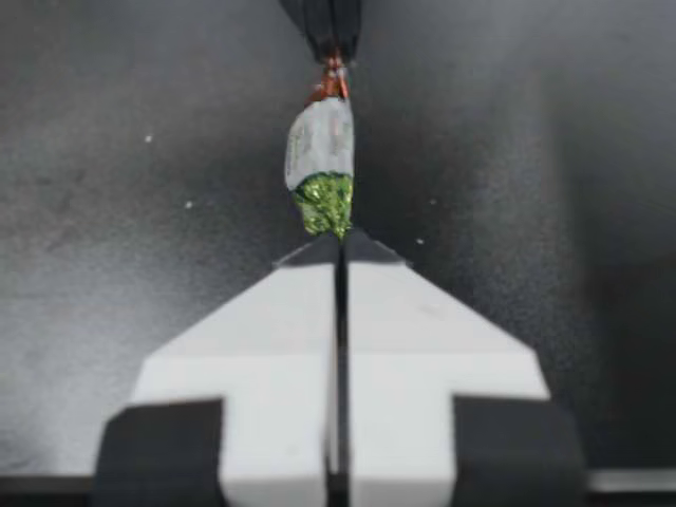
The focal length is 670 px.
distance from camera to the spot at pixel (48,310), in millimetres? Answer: Around 391 millimetres.
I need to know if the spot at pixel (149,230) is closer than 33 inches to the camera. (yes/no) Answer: yes
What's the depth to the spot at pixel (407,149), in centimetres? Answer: It's about 40.5 centimetres away.
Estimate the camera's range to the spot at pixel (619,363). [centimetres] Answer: I'd say 34.3 centimetres.
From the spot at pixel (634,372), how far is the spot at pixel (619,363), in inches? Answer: Somewhere around 0.3 inches.
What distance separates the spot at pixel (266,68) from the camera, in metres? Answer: It's 0.439 metres away.
